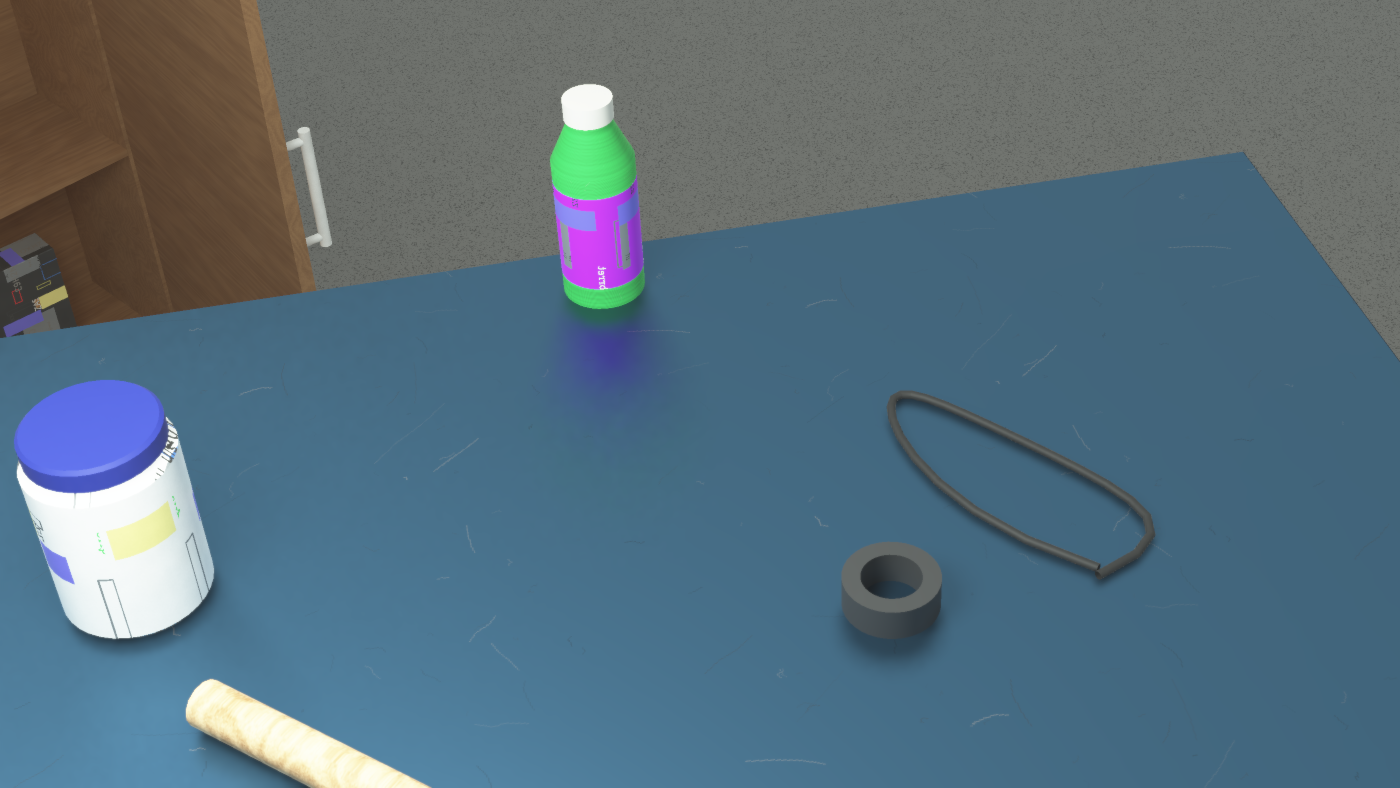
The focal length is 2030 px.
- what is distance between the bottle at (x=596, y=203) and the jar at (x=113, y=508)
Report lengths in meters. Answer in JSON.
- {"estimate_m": 0.35}
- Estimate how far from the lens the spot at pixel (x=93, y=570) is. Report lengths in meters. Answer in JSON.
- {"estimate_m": 1.02}
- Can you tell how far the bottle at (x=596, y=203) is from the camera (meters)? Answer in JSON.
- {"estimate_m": 1.21}
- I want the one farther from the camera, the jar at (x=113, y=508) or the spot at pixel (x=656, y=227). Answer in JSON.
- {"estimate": "spot at pixel (x=656, y=227)"}
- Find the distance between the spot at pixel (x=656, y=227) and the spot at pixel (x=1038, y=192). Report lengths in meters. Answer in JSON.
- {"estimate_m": 1.61}
